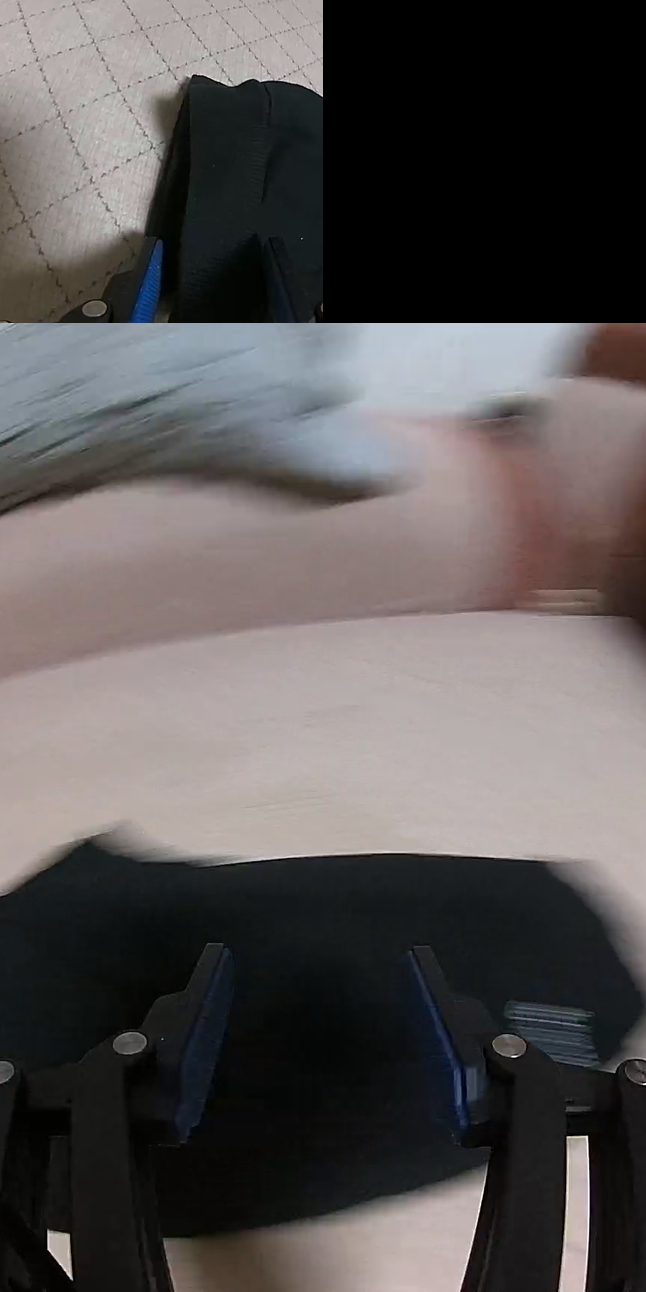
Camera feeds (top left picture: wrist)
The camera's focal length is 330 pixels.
Query: Who's closer to the camera, the surface at (205, 220) or the surface at (274, 180)?
Result: the surface at (205, 220)
Query: Which is closest to the camera between the surface at (231, 299) and the surface at (78, 147)?
Result: the surface at (231, 299)
Query: depth of the sofa seat near (32, 60)
Measure in cm.
Result: 15.4cm
Query: Would the surface at (4, 214) be farther from the viewpoint than the surface at (284, 159)? (yes/no)
Result: no
Query: How far away from the viewer does the surface at (223, 188) sit? Measure in cm.
Result: 13.5cm
Query: How far is the surface at (223, 188) away from the sofa seat near (32, 60)? Measure in cm.
Result: 11.6cm
